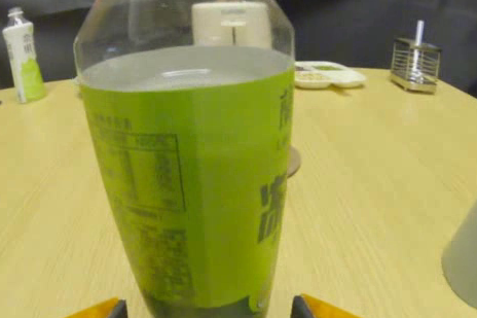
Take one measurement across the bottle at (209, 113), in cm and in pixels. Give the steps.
True size ≈ 5.3 cm
Edges: (86, 113), (291, 113)
Apparent size = 291 − 86 = 205 px
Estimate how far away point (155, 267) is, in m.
0.101
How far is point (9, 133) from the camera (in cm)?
40.9
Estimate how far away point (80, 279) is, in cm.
18.7
